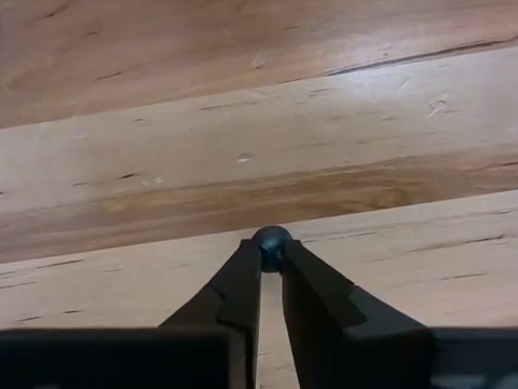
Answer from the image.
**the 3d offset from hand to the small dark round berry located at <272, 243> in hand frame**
0.1 cm left, 0.3 cm up and 0.3 cm forward

